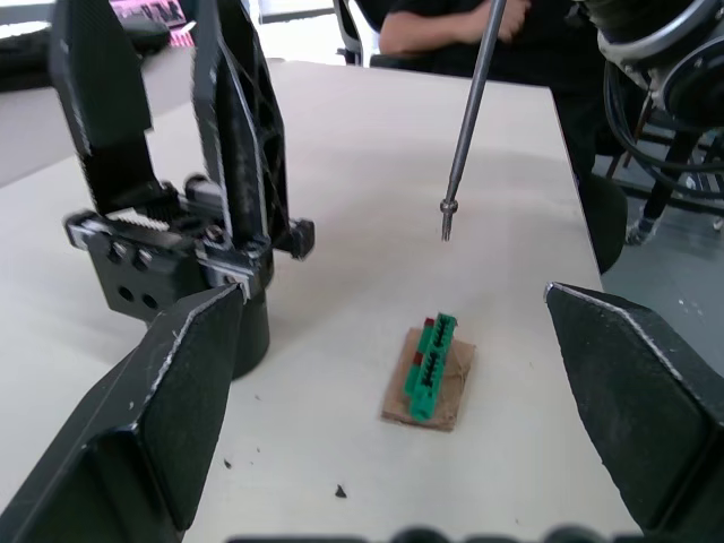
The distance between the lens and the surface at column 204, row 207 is 6 inches.
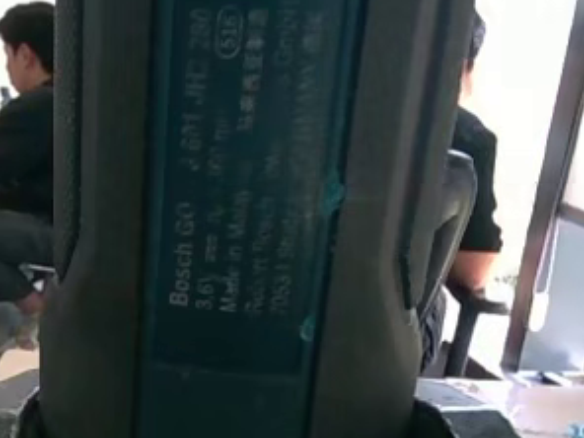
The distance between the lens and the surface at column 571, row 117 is 59 inches.
